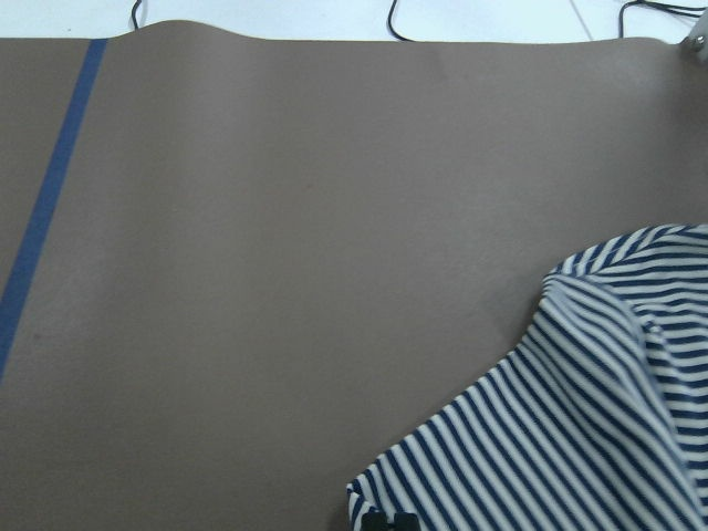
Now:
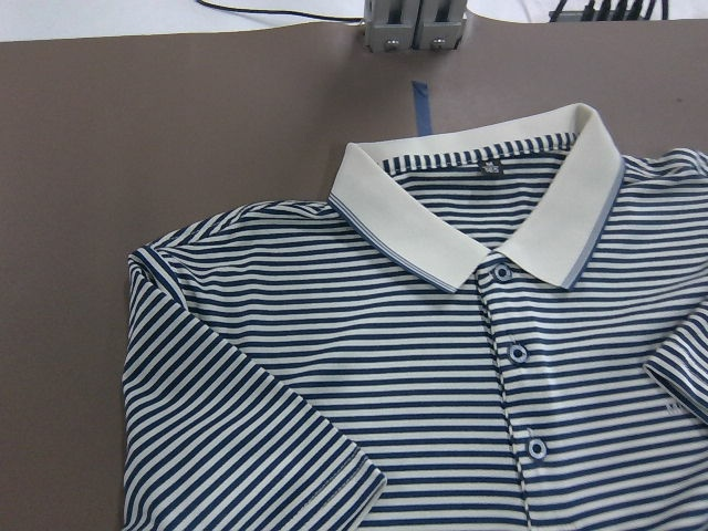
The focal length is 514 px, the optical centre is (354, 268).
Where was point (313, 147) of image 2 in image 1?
[684, 167]
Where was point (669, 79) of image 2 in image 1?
out of view
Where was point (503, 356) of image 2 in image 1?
out of view
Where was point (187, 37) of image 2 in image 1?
[494, 46]
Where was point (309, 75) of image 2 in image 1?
[646, 91]
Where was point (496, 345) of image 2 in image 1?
out of view
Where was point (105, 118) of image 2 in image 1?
[429, 126]
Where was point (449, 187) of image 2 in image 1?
out of view
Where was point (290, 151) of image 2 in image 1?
[659, 170]
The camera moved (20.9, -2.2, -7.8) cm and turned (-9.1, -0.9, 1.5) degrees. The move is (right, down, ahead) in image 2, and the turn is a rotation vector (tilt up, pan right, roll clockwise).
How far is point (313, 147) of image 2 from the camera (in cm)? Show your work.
Same point in image 1: (684, 167)
Lens distortion: small
Corrected for the turn = (684, 167) rotated by (9.1, 0.9, -1.5) degrees = (708, 68)
Disparity in x = 708 - 313 = 395 px
Pixels from centre = 708 - 354 = 354 px
Depth = (focal length * move right - pixels from centre * move ahead) / disparity = (514 * 20.9 - 354 * (-7.8)) / 395 = (10742.6 - (-2761.2)) / 395 = 13503.8 / 395 = 34.2 cm
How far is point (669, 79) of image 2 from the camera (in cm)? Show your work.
Same point in image 1: out of view, so can't triangulate
Depth: about 37.5 cm
